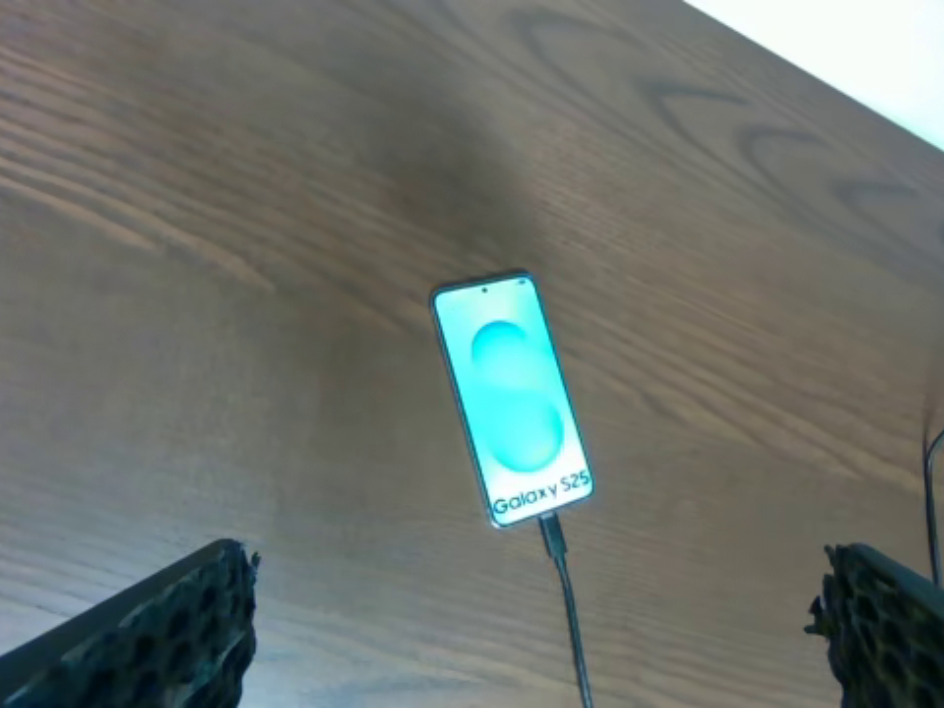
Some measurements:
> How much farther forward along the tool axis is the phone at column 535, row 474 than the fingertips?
242mm
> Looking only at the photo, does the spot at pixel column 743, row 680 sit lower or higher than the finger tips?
lower
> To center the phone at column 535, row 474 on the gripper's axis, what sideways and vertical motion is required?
2mm left, then 161mm down
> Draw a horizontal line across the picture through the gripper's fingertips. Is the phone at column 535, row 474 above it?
yes
